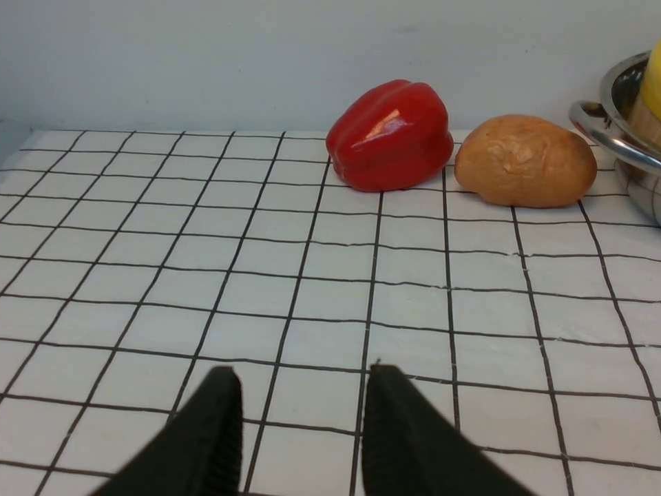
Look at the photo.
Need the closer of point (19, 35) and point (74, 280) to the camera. point (74, 280)
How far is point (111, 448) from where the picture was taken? 28.6 cm
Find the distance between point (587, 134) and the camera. 40.3 cm
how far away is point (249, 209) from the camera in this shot 45.4 cm
